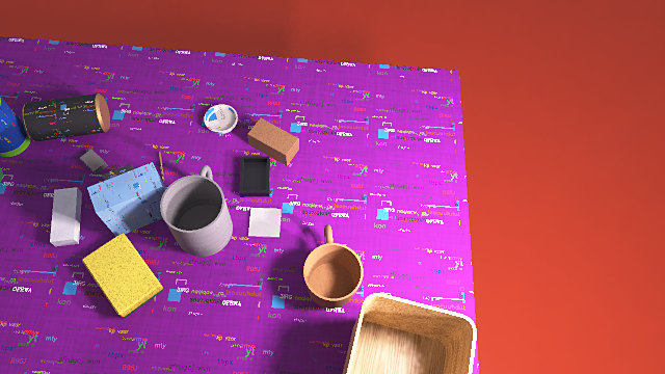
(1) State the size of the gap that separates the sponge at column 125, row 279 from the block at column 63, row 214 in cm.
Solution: 3.9
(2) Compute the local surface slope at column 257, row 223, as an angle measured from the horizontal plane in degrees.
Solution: 0
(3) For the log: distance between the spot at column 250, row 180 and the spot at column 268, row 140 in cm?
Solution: 7.3
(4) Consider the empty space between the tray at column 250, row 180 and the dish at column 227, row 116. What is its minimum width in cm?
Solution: 5.9
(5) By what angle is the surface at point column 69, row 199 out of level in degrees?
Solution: 0
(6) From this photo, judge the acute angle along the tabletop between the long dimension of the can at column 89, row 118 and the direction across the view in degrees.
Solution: 11
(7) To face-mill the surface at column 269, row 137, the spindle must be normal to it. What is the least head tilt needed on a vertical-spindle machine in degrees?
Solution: 1
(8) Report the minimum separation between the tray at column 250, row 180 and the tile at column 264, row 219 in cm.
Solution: 2.1
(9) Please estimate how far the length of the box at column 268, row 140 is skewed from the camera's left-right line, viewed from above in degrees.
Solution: 31
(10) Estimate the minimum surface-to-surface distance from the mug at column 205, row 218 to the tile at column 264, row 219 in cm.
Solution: 2.6
